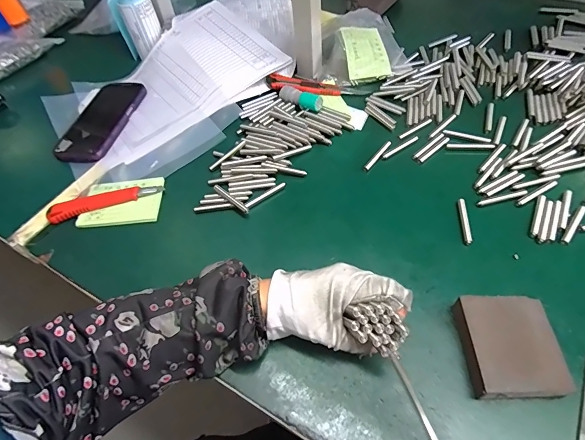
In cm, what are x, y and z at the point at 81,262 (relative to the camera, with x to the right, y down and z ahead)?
(-24.5, 4.9, 42.5)

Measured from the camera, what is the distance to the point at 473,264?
1.229 ft

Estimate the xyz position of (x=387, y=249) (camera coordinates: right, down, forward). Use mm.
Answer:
(102, 31, 395)

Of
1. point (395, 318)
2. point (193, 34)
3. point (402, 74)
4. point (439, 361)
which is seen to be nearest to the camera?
point (395, 318)

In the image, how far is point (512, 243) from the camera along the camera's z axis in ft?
1.26

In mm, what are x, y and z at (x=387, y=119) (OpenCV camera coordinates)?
(134, -141, 512)

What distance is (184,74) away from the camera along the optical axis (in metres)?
0.59

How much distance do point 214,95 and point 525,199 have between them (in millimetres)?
434

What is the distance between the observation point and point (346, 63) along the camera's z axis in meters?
0.56

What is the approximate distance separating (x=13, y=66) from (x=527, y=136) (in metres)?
0.88

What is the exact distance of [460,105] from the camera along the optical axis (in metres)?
0.52

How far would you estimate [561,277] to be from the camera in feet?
1.17

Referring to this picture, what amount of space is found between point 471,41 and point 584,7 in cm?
22.7

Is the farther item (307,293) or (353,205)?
(353,205)

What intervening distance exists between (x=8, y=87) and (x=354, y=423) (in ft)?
2.70

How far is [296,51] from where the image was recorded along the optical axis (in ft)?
1.85

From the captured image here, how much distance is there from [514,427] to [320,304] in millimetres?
180

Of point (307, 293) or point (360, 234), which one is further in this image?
point (360, 234)

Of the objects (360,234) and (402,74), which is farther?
(402,74)

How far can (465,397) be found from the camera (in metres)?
0.30

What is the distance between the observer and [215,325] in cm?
29.7

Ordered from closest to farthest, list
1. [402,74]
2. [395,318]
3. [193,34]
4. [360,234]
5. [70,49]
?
[395,318]
[360,234]
[402,74]
[193,34]
[70,49]

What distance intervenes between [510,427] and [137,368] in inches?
11.76
